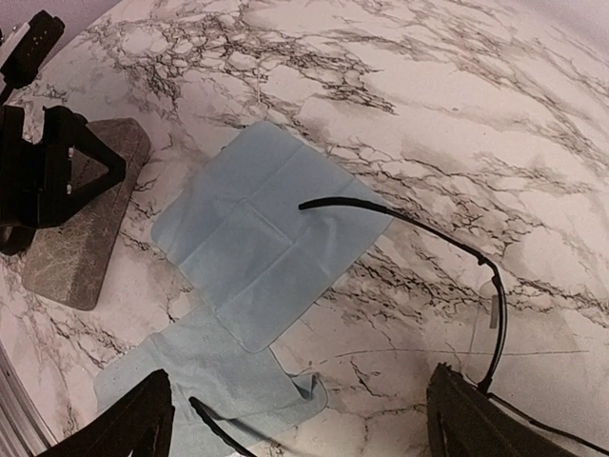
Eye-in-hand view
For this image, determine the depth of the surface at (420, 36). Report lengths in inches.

Approx. 12 in

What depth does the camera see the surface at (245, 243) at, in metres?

Approx. 0.22 m

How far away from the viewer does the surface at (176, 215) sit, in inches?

Approx. 9 in

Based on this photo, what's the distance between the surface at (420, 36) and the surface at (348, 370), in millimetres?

Approx. 328 mm

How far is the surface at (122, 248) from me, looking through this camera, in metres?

Approx. 0.23 m

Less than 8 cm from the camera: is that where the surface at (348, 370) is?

No

